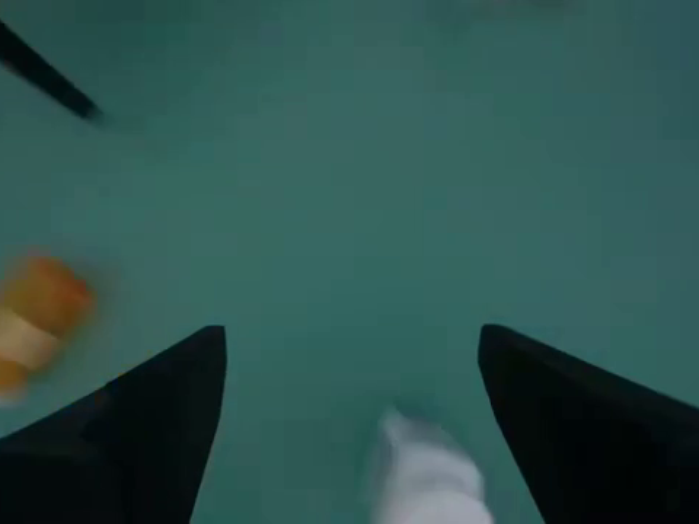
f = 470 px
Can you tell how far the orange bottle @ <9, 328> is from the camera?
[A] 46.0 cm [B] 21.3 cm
B
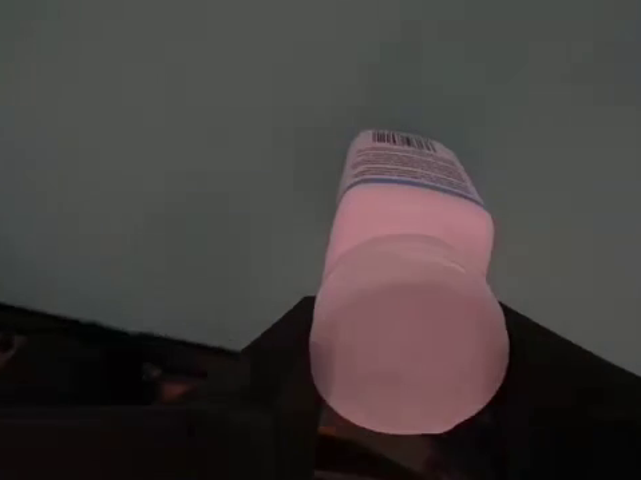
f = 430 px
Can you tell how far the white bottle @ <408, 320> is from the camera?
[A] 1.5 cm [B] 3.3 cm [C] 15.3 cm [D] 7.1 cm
D
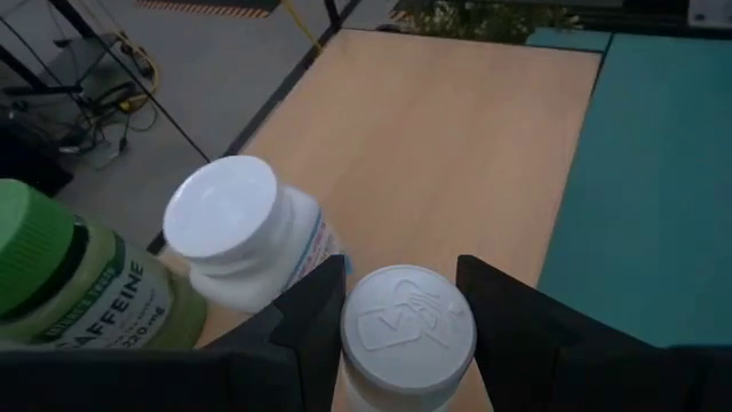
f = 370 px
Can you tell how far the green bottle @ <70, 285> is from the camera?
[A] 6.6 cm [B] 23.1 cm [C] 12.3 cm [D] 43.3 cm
C
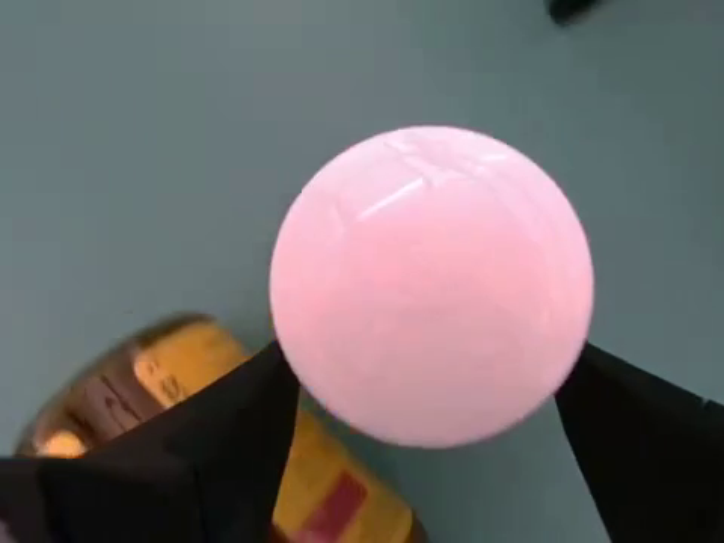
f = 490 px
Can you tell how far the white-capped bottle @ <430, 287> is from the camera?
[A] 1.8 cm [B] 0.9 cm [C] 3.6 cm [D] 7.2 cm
D
